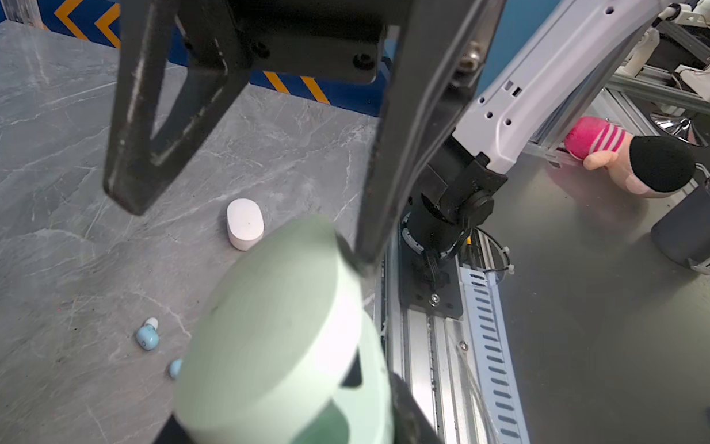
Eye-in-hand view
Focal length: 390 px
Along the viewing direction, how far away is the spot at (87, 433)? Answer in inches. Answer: 11.7 inches.
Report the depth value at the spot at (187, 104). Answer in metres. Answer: 0.115 metres.
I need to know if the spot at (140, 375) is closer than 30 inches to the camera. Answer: Yes.
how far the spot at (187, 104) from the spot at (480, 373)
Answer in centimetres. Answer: 40.9 centimetres.
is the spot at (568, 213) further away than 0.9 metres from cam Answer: No.
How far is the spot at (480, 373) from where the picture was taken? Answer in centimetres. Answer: 43.9 centimetres.
